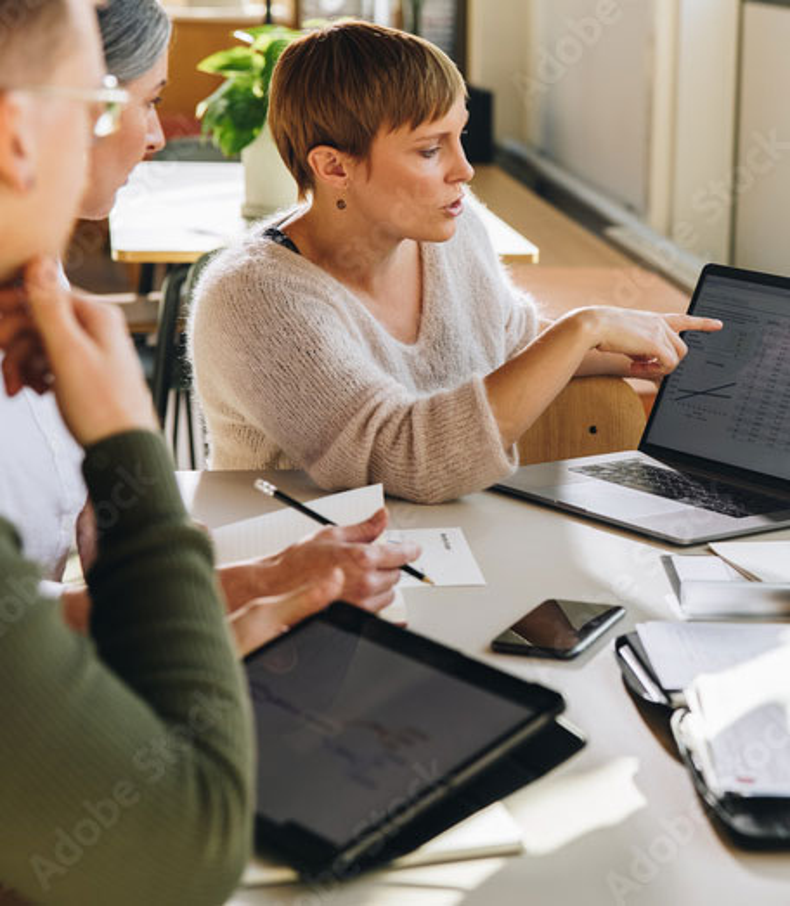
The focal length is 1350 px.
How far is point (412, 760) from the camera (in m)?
0.93
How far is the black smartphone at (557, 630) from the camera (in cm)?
122.9
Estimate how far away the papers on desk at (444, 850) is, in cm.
90.5
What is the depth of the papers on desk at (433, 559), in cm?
141.6
